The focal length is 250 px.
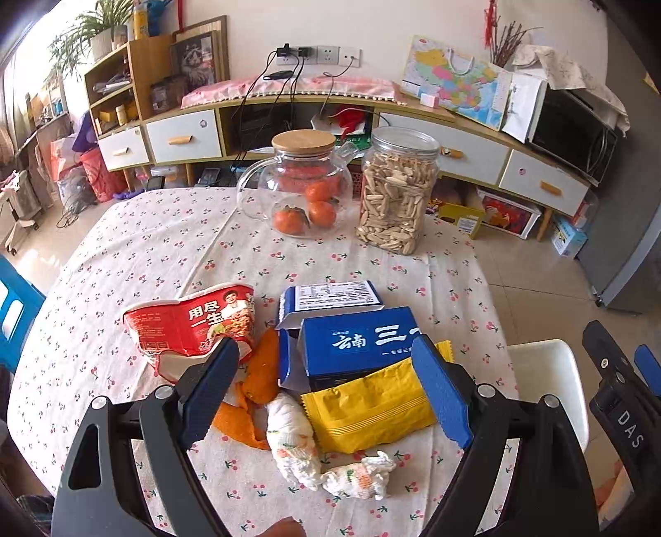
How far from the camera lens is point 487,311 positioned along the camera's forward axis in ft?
0.92

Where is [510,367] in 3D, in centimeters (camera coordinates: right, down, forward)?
(21.9, 11.2, 22.9)

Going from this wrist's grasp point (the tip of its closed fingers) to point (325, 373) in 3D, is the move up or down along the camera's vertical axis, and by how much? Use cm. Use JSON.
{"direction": "down", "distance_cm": 4.4}

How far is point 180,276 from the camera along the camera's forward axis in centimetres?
29.5

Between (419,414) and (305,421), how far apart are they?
0.09 metres

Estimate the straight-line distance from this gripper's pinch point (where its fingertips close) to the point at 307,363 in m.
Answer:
0.08

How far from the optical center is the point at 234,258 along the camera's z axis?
0.33 metres

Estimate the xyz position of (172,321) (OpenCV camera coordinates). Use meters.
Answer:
(-0.148, 0.047, 0.212)

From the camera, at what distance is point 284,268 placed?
31.5 cm

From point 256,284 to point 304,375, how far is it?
14.0 cm

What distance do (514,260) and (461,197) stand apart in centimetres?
34.6

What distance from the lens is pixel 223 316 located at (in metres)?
0.23

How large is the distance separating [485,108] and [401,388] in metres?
1.01

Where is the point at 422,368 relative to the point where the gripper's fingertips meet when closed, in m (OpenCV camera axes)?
(0.042, 0.007, -0.031)

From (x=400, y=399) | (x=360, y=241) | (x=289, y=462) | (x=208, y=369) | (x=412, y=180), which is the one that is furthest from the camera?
(x=360, y=241)

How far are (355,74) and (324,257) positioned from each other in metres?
0.89

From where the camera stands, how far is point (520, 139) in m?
0.58

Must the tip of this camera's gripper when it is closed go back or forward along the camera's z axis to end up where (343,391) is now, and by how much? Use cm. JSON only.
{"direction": "forward", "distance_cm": 5.7}

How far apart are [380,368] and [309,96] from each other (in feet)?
2.59

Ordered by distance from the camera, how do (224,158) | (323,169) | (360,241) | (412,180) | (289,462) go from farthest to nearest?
(224,158) > (360,241) > (323,169) > (412,180) > (289,462)

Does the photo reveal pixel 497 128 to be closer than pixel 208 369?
No

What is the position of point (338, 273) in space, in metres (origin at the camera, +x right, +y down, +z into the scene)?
(0.015, 0.000, 0.313)

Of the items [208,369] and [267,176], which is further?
[267,176]

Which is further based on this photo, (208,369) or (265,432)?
(265,432)

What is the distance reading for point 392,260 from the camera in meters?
0.33

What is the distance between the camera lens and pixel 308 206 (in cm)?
32.5

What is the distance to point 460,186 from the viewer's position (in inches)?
37.62
